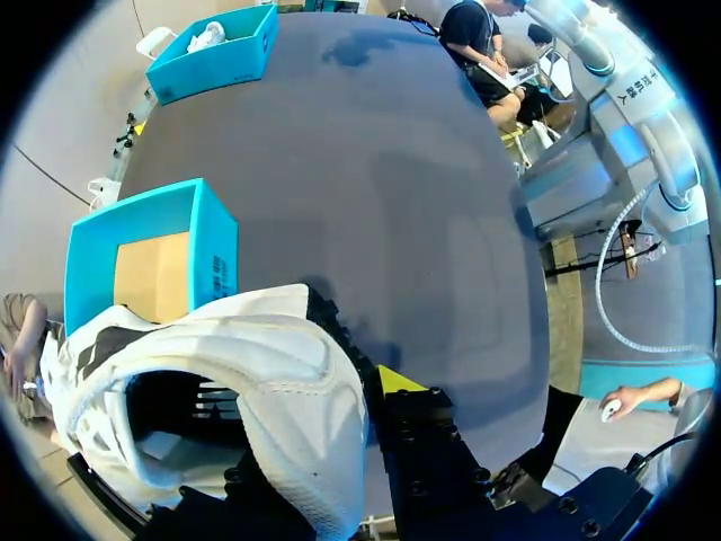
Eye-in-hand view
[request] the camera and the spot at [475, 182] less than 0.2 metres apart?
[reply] no
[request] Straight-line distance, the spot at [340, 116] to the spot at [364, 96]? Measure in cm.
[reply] It comes to 10.2 centimetres.
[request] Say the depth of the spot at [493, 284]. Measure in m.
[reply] Estimated at 0.415 metres.
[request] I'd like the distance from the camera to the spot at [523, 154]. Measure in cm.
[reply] 131.2 centimetres, roughly.
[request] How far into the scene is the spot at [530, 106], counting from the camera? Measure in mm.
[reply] Looks like 1436 millimetres.
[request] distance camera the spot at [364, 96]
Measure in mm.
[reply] 439 millimetres from the camera.
